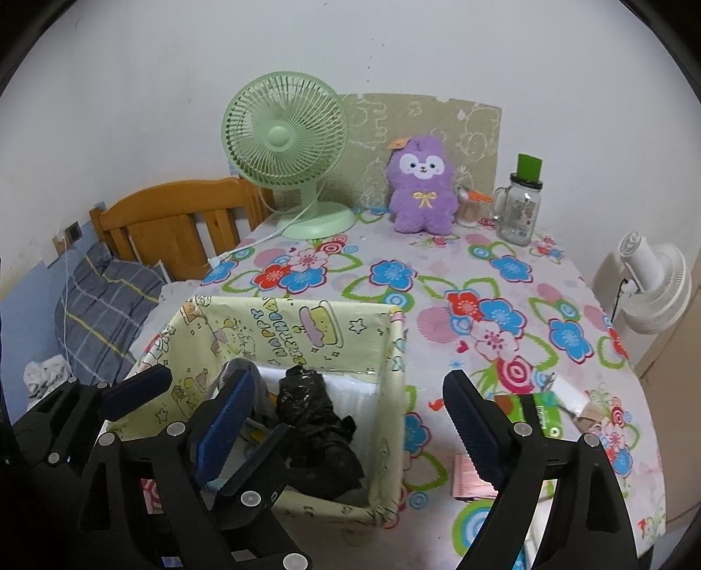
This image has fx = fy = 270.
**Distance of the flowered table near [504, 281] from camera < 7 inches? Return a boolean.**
False

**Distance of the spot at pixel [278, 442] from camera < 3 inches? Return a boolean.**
False

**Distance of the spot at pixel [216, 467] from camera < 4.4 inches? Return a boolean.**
True

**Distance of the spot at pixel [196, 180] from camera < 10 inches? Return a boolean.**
False

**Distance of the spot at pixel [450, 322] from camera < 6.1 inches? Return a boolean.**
False

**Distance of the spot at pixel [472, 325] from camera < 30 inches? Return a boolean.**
True

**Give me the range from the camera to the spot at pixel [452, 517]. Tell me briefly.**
The depth is 5.9 inches.

